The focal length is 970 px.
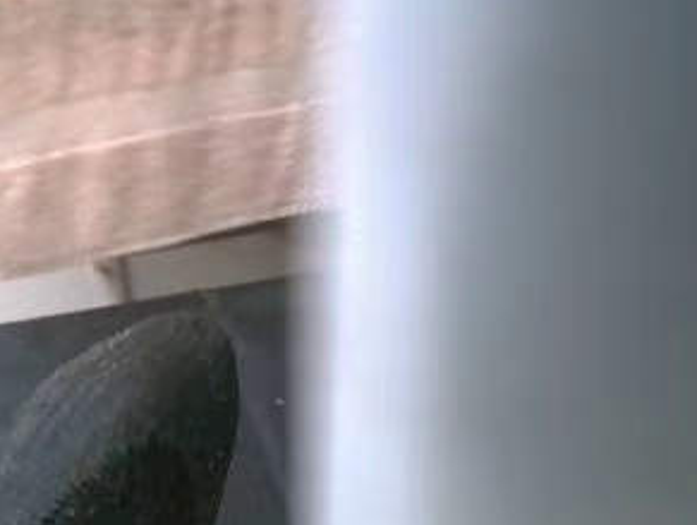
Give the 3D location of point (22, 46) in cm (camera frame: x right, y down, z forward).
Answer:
(-21.6, -14.5, 66.5)

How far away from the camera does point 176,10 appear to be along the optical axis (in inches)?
27.14

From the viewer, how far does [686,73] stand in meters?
0.051

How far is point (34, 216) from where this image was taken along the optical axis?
743mm

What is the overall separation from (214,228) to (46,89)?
179 mm

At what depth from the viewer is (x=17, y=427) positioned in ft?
0.260

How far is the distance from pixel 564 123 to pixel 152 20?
659mm

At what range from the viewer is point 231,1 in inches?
27.53

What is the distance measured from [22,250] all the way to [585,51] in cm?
73.2

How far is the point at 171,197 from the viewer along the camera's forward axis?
77.6 centimetres

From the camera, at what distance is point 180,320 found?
9.6cm

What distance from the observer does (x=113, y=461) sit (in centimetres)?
7.4

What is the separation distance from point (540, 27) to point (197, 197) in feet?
2.421

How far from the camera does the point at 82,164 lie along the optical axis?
0.732 meters

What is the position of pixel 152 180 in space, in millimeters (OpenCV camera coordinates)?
(-149, -63, 762)

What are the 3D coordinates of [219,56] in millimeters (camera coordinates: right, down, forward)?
(-93, -152, 719)
